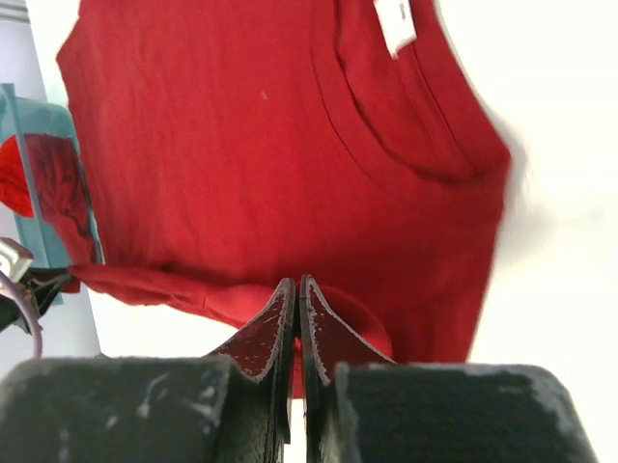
How far apart, point to point, are the spot at pixel (459, 54) and the shoulder at pixel (299, 262)?
Answer:
approx 6.1in
I need the actual distance from the spot at pixel (251, 150) to the spot at pixel (347, 200), not the on-screen one.
Answer:
I get 4.0in.
In the actual world, the spot at pixel (65, 160) is how far from the spot at pixel (394, 219)?
Answer:
Just about 24.8in.
Next: the shoulder at pixel (299, 262) or the spot at pixel (347, 200), which is closer to the camera?
Answer:
It looks like the spot at pixel (347, 200) is nearer.
Tell me how far into the scene the spot at pixel (517, 338) sits, measured from the camera.
Answer:
Its depth is about 6.8in.
Check whether the distance from the camera to the spot at pixel (251, 150) is below 28in. (yes/no)
Answer:
Yes.
Give me the depth of the spot at pixel (247, 216).
Answer:
It's 11.9in away.
